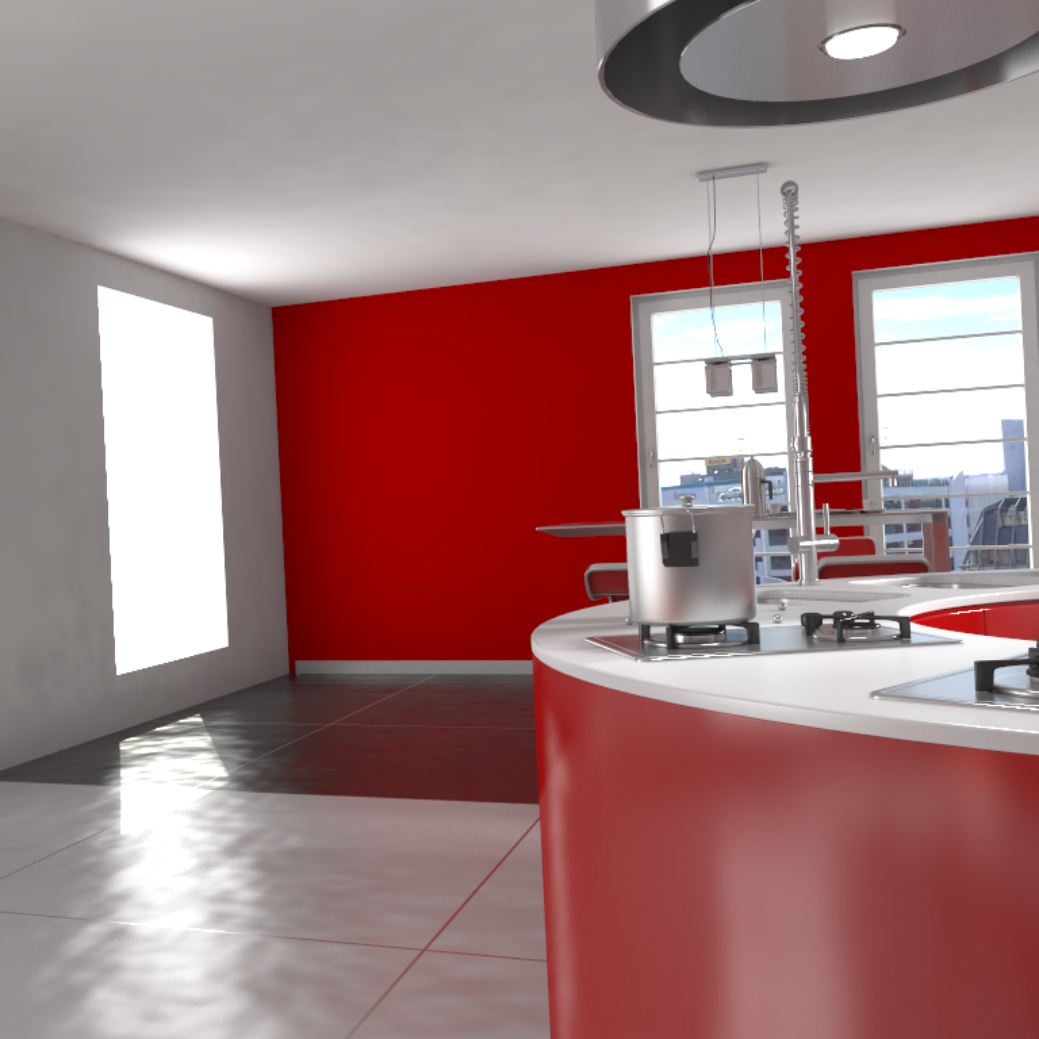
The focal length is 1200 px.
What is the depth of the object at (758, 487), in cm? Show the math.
Opposite edges: (754, 457), (756, 518)
True span ≈ 27.8 cm
Span in the image = sqrt((756 - 754)^2 + (518 - 457)^2) = 61 px
Depth = focal length * true span / span in the image = 1200 * 27.8 / 61 = 546.9 cm
